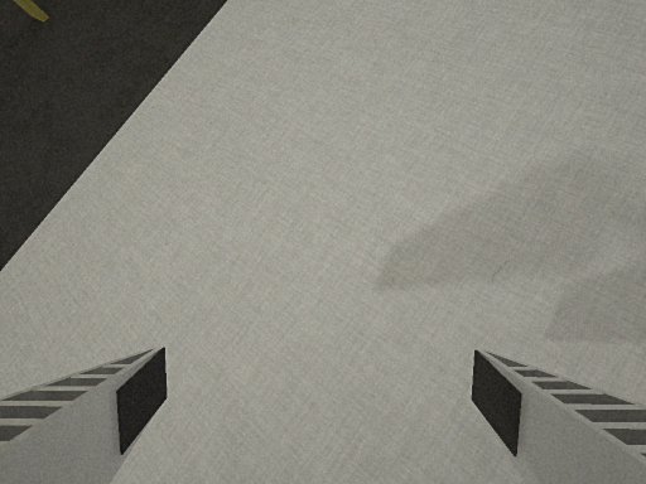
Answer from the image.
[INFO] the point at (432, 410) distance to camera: 0.131 m
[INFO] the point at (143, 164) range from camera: 0.222 m
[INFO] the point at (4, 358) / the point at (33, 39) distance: 2.157 m
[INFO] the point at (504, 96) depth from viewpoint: 0.166 m
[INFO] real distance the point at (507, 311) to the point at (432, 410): 0.048 m
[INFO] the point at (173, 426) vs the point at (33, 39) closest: The point at (173, 426)
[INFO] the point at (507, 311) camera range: 0.135 m
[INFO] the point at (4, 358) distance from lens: 0.200 m
